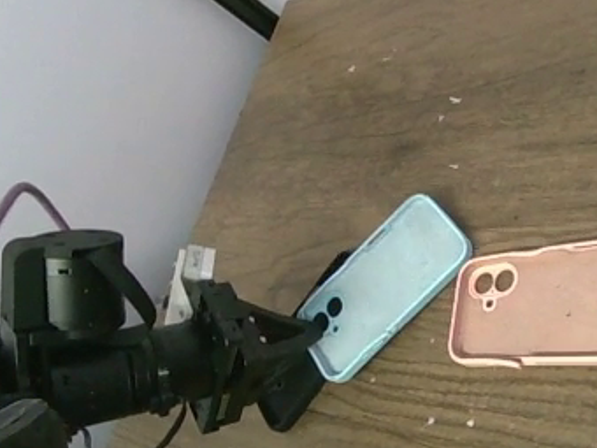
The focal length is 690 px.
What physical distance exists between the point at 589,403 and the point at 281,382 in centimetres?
27.8

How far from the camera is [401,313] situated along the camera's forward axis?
20.08 inches

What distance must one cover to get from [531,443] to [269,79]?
608 mm

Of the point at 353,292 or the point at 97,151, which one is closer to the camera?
the point at 353,292

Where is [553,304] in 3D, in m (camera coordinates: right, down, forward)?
(0.162, 0.051, 0.420)

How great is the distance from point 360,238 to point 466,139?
0.13 metres

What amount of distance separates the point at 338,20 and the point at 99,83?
30.3 cm

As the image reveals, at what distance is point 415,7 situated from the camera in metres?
0.70

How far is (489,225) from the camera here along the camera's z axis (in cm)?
49.4

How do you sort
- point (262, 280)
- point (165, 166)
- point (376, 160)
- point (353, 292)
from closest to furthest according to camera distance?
1. point (353, 292)
2. point (376, 160)
3. point (262, 280)
4. point (165, 166)

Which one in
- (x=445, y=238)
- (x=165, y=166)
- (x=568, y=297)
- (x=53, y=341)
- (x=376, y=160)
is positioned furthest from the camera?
(x=165, y=166)

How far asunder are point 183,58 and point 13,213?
0.971 feet

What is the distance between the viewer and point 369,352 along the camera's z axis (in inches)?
20.40

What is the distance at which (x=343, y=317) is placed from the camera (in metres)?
0.55

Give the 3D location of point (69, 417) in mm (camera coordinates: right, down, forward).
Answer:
(-140, 119, 444)

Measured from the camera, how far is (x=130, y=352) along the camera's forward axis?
1.535ft

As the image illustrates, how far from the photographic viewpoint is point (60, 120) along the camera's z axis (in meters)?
0.84

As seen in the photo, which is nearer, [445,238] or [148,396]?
[148,396]

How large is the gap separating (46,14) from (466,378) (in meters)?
0.66

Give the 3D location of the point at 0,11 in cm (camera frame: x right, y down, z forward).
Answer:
(-33.3, -24.0, 80.1)

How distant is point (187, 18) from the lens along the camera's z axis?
37.01 inches

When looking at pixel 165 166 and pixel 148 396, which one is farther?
pixel 165 166

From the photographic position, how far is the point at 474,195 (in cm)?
51.8
